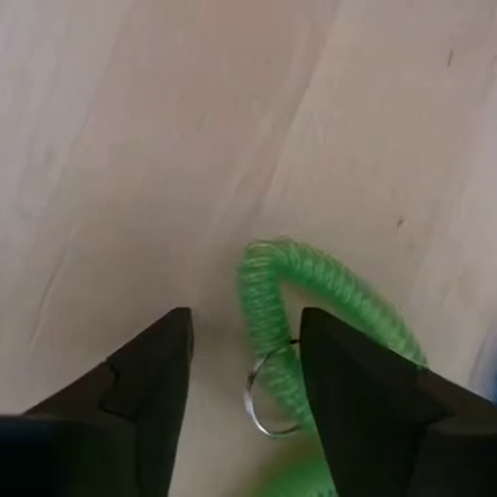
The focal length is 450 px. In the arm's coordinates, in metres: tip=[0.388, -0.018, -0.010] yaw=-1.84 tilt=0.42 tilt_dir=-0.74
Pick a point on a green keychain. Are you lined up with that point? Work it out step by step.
Green keychain: at (264, 298)
Going straight down, the gripper lands at: (234, 330)
Gap right in the picture ≈ 0.003 m
Gap up in the picture ≈ 0.009 m
Picture right, in the arm's axes = (cos(yaw), sin(yaw)) = (cos(-1.84), sin(-1.84)) = (-0.266, -0.964)
Picture up, in the arm's axes = (-sin(yaw), cos(yaw)) = (0.964, -0.266)
Move = gap right * picture right + gap up * picture up = 0.003 * (-0.266, -0.964) + 0.009 * (0.964, -0.266) = (0.008, -0.005) m
New position = tip + move = (0.388, -0.018) + (0.008, -0.005) = (0.396, -0.023) m
Distance to move = sqrt(0.008^2 + (-0.005)^2) = 0.009 m
Lined up (within 0.02 m)? 0.009 < 0.02, so yes
